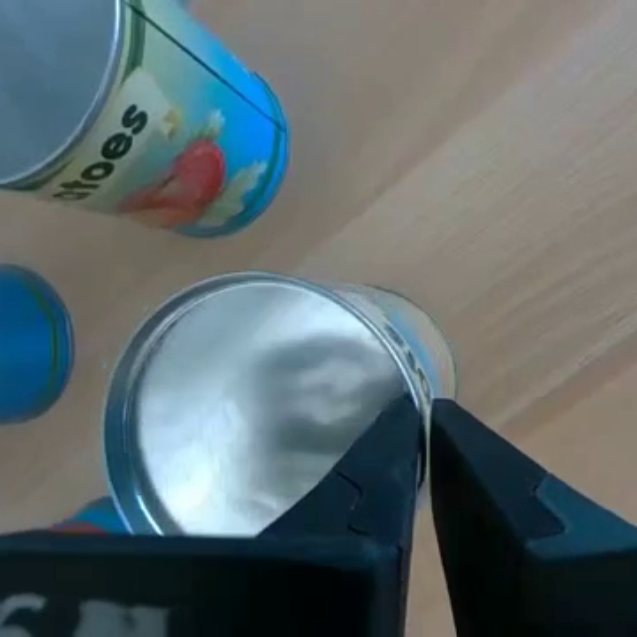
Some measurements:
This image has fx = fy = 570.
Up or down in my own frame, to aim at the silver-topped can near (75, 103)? up
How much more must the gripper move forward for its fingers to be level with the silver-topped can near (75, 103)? 1.3 inches
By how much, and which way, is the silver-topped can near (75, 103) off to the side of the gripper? 2.9 inches left
